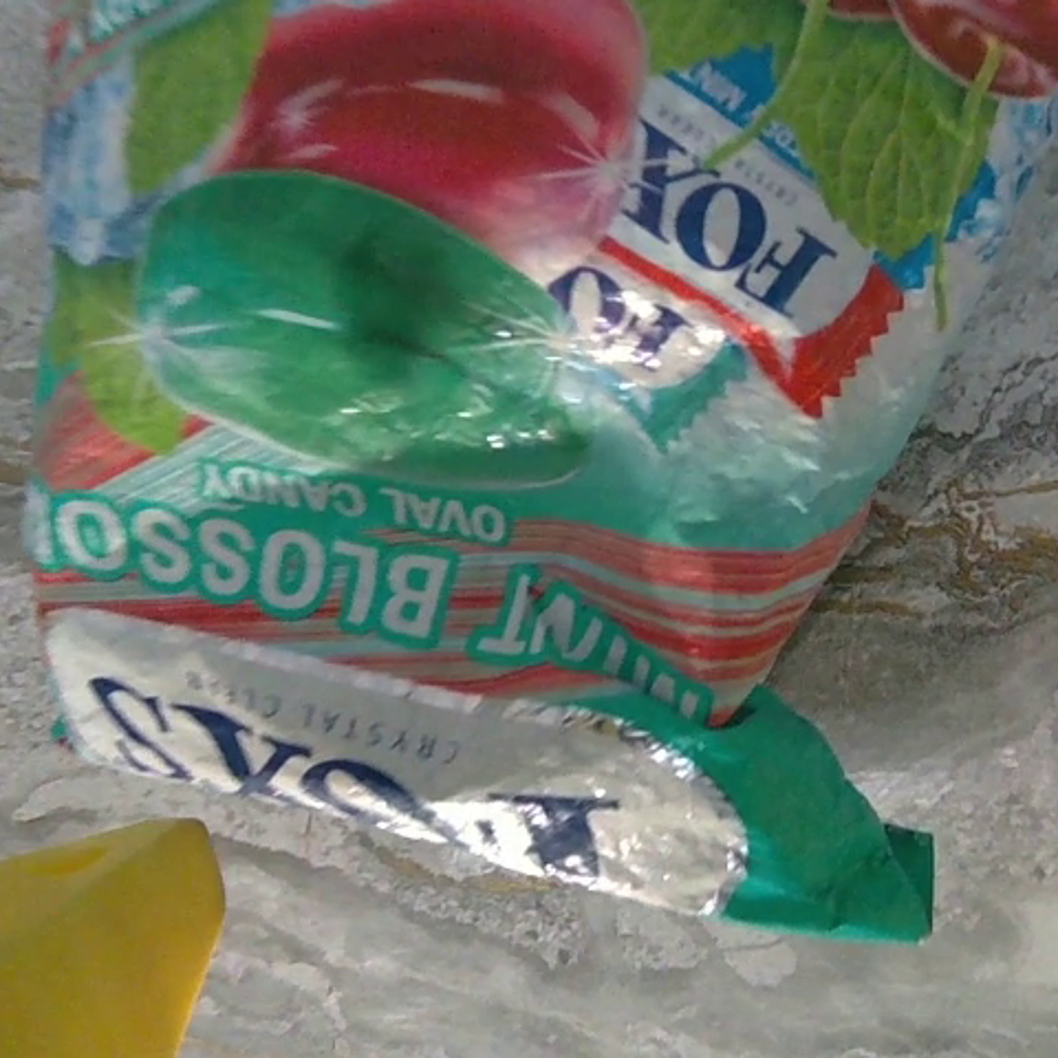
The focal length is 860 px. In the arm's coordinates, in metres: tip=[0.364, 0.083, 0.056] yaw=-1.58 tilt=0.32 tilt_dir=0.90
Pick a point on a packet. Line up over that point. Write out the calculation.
Packet: pixel (488, 380)
Going straight down, the gripper lands at: (645, 855)
Offset right in the image ≈ -0.014 m
Offset up in the image ≈ 0.051 m
Image right, in the arm's axes = (cos(yaw), sin(yaw)) = (cos(-1.58), sin(-1.58)) = (-0.009, -1.000)
Image up, in the arm's axes = (-sin(yaw), cos(yaw)) = (1.000, -0.009)
Move = offset right × image right + offset up × image up = -0.014 × (-0.009, -1.000) + 0.051 × (1.000, -0.009) = (0.051, 0.014) m
New position = tip + move = (0.364, 0.083) + (0.051, 0.014) = (0.415, 0.097) m
Length of the move = √(0.051² + 0.014²) = 0.053 m
Lined up to begin with (within 0.02 m)? 0.053 ≥ 0.02, so no
